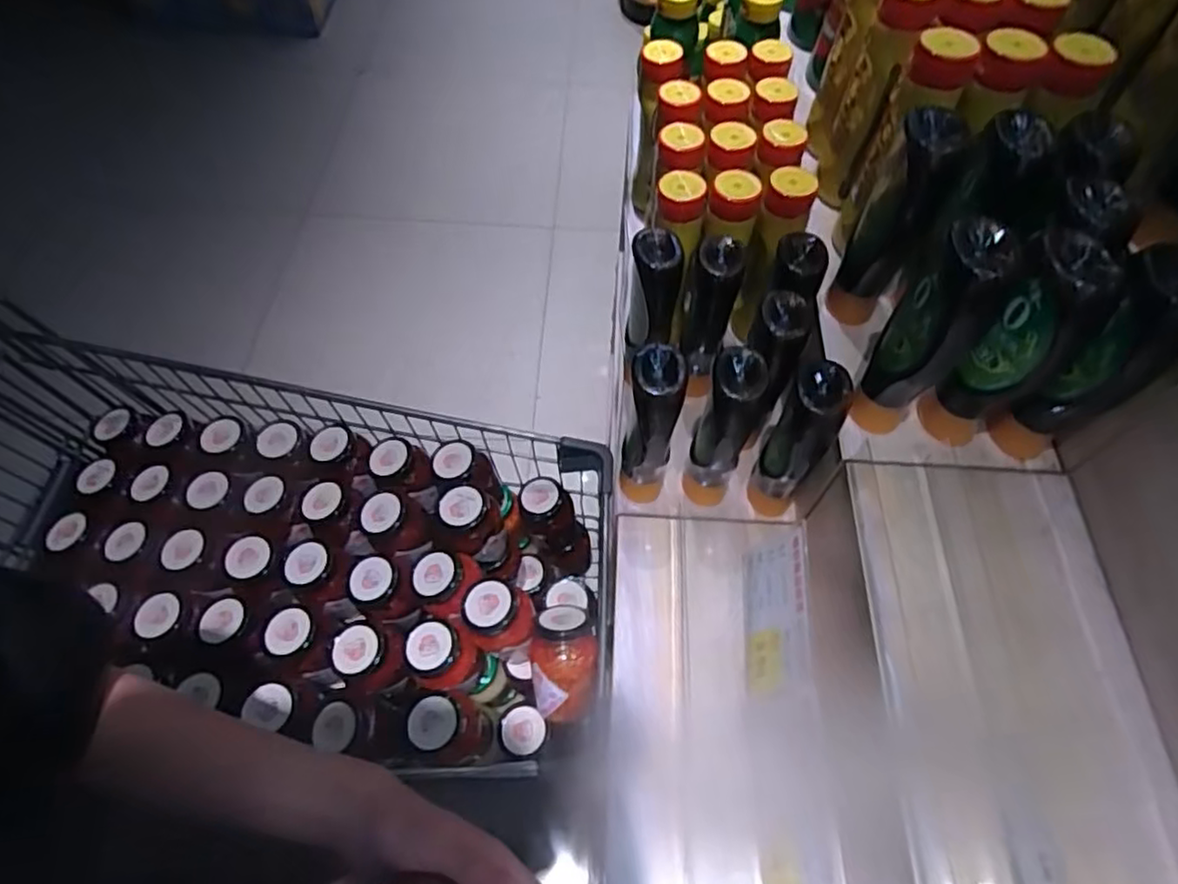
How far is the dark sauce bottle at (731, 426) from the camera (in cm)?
67.4
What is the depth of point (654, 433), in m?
0.653
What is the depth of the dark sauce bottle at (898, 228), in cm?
61.7
